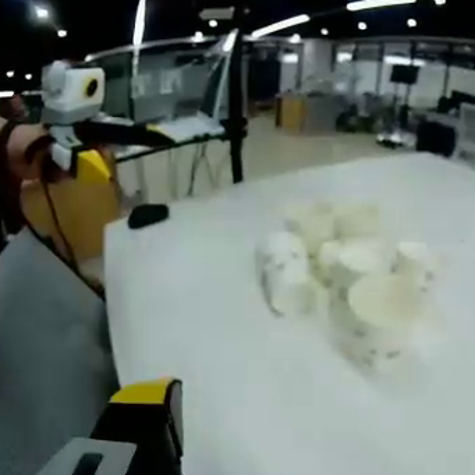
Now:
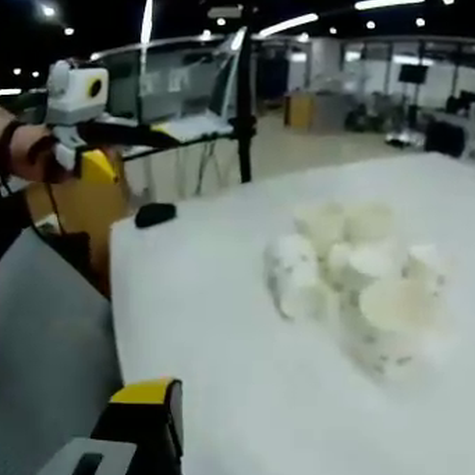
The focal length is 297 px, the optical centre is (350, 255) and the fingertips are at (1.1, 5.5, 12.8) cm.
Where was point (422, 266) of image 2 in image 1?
[411, 262]
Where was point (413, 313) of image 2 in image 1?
[402, 308]
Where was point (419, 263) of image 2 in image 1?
[408, 259]
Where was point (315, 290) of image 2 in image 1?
[306, 286]
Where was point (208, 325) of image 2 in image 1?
[201, 323]
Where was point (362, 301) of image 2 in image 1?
[351, 296]
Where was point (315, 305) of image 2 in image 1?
[305, 301]
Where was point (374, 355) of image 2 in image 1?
[363, 350]
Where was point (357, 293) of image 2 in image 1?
[346, 288]
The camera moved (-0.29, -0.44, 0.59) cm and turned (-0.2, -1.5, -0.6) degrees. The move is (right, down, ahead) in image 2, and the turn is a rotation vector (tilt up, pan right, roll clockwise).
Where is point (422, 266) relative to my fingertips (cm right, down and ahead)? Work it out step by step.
Same point in image 1: (411, 262)
Lens distortion: small
Without the rotation = (411, 262) rotated by (0.2, 1.5, 0.6) degrees = (419, 262)
Shift in y = 262 - 266 = -4 px, too small to triangulate
Depth by eye: about 32.4 cm
Right of the camera: about 8.1 cm
Down from the camera: about 1.2 cm
Offset = (right, down, depth) - fingertips = (8.1, 1.2, 32.4) - (1.1, 5.5, 12.8) = (7.0, -4.3, 19.6) cm
Between the fingers? no
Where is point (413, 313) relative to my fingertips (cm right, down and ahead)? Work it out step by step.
Same point in image 1: (402, 308)
Lens distortion: small
Without the rotation = (402, 308) rotated by (0.2, 1.5, 0.6) degrees = (409, 308)
Shift in y = 308 - 313 = -5 px, too small to triangulate
Depth by eye: about 25.2 cm
Right of the camera: about 5.6 cm
Down from the camera: about 5.1 cm
Offset = (right, down, depth) - fingertips = (5.6, 5.1, 25.2) - (1.1, 5.5, 12.8) = (4.5, -0.4, 12.4) cm
Between the fingers? no
